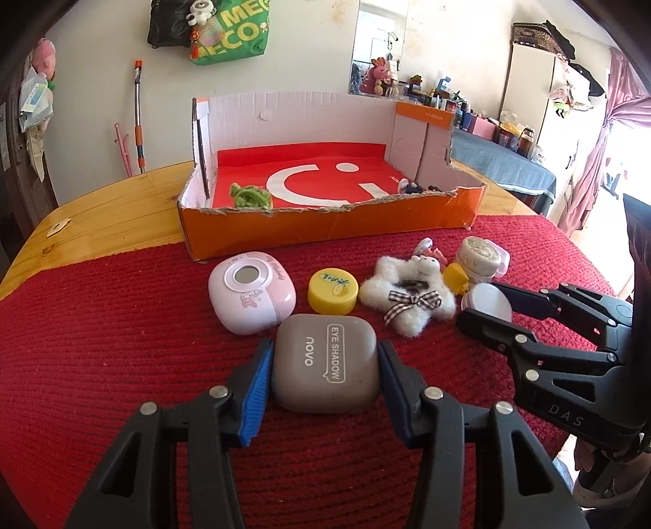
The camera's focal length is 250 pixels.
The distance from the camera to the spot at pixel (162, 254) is 6.8in.
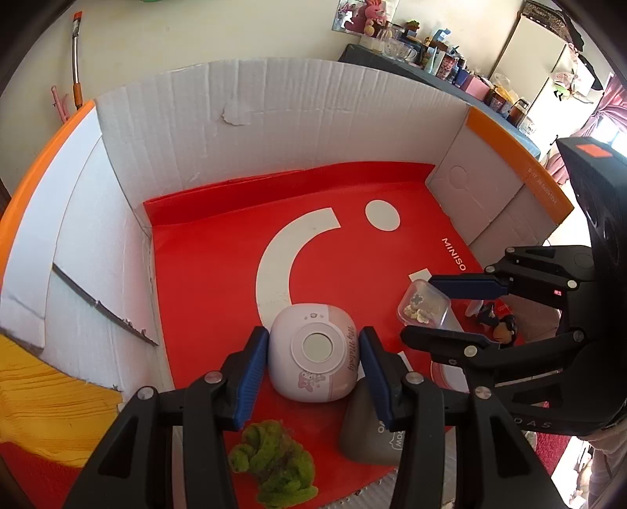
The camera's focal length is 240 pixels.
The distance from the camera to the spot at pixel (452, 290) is 5.8in.
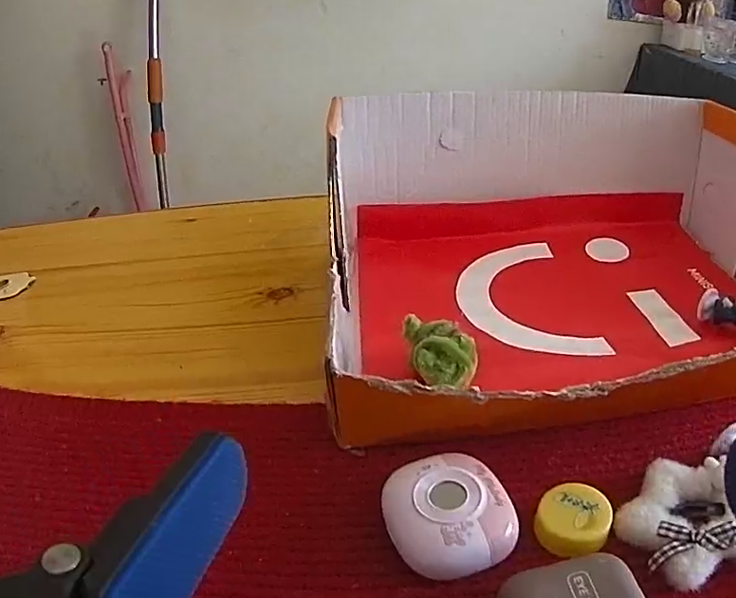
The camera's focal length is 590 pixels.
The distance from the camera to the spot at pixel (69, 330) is 14.4in.
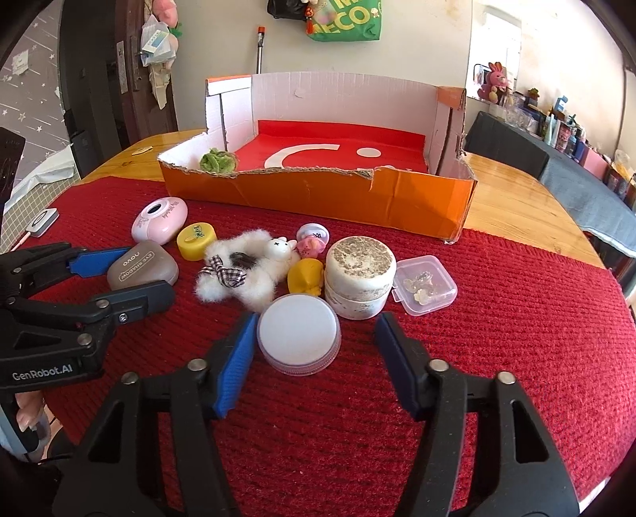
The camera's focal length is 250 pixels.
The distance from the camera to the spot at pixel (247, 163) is 11.0in.
